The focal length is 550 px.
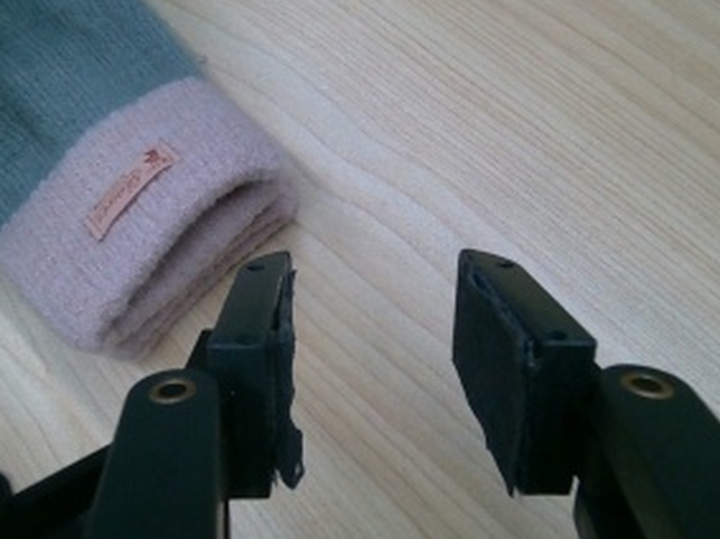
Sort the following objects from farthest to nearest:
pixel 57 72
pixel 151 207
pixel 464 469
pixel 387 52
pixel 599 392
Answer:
pixel 387 52 → pixel 57 72 → pixel 464 469 → pixel 151 207 → pixel 599 392

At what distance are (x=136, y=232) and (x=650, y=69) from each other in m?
0.192

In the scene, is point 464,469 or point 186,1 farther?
point 186,1

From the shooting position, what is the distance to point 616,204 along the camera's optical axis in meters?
0.192

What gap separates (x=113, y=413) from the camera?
0.531ft

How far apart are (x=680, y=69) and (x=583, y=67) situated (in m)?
0.036

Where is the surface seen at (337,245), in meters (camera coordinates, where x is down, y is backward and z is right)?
(-0.008, -0.183, -0.008)

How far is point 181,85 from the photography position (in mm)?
165

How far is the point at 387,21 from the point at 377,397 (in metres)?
0.144

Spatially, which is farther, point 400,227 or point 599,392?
point 400,227

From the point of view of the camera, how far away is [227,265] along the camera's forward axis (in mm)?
172

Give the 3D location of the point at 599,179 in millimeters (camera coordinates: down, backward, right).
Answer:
(-31, -195, 82)

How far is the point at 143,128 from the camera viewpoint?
6.06 inches

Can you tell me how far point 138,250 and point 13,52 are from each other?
110 mm

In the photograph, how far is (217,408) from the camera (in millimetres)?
66

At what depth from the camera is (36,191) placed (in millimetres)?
155

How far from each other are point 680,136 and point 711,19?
57mm

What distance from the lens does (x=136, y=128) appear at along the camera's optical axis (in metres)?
0.154

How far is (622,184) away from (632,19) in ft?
0.243

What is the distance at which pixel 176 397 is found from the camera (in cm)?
6.9

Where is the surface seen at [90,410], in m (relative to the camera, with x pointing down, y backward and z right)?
(0.043, -0.162, -0.081)

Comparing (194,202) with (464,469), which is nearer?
(194,202)

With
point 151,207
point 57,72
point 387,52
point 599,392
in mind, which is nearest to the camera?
point 599,392
